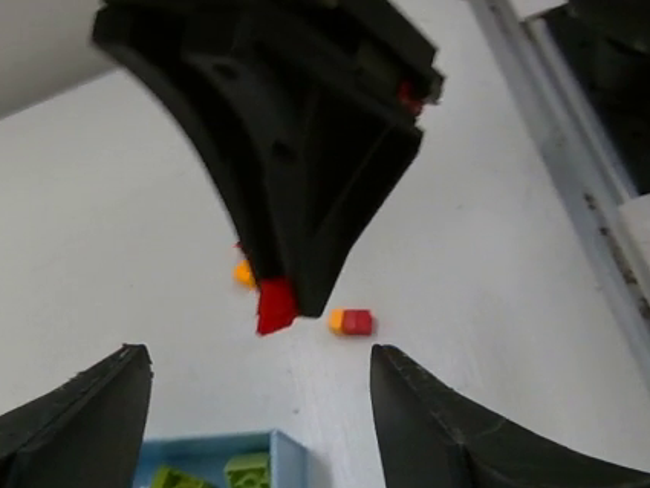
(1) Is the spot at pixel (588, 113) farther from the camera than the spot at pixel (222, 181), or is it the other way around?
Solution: the spot at pixel (588, 113)
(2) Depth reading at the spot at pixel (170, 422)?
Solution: ~47.1 centimetres
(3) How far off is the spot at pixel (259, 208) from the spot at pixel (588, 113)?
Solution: ~38.5 centimetres
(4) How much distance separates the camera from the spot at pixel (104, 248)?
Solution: ~57.0 centimetres
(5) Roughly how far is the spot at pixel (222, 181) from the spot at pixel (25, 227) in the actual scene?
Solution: ~49.2 centimetres
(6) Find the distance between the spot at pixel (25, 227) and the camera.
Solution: ~60.9 centimetres
